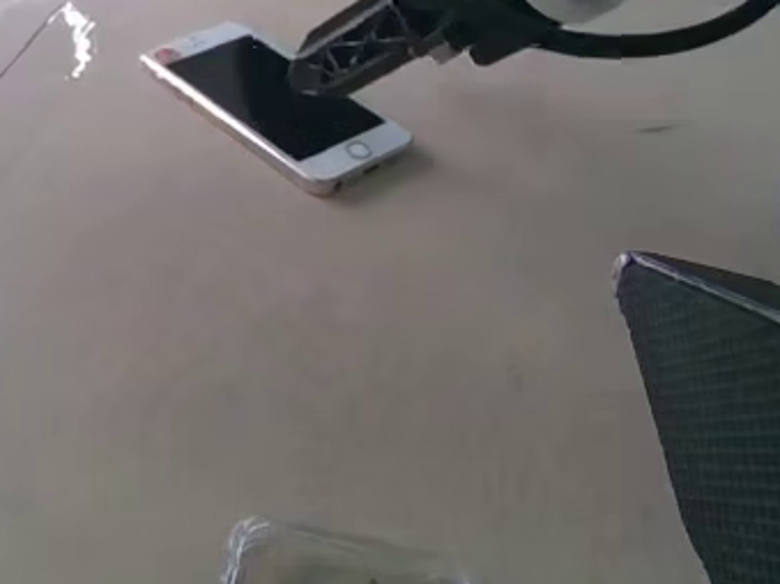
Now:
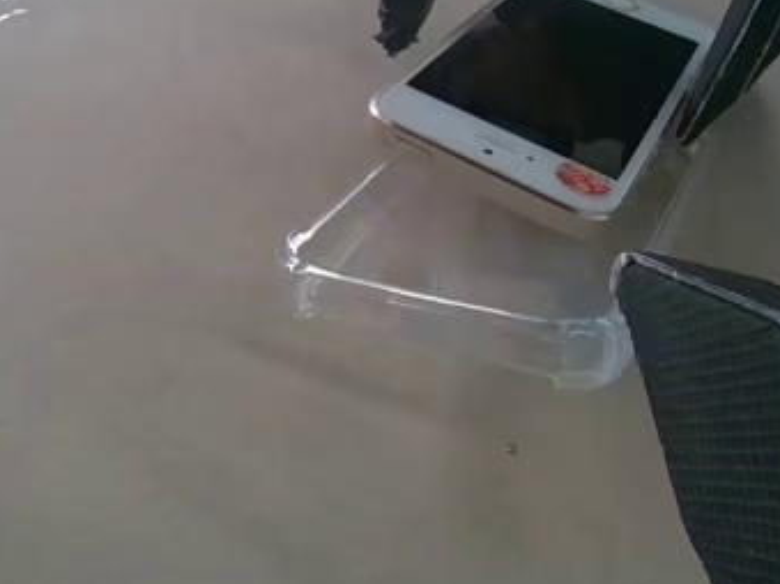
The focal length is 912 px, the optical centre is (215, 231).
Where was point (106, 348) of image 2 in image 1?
out of view
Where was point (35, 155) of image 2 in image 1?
out of view
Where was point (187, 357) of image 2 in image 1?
out of view
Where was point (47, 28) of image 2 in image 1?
out of view
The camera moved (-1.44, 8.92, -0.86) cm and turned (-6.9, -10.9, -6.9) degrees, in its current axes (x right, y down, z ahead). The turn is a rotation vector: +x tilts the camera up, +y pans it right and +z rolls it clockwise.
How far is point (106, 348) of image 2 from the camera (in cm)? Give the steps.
Match in image 1: out of view, so can't triangulate
Estimated depth ≈ 18.5 cm
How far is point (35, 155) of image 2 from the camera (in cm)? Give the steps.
Match in image 1: out of view, so can't triangulate
Estimated depth ≈ 21.8 cm
